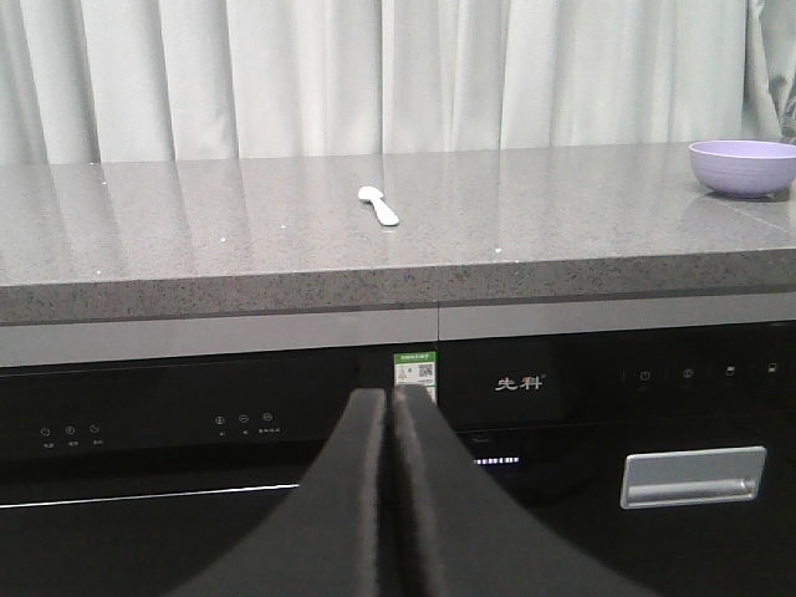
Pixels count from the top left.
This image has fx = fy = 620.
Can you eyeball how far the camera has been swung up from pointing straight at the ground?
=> 67°
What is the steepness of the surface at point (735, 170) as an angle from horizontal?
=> 75°
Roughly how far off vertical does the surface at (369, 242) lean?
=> 90°
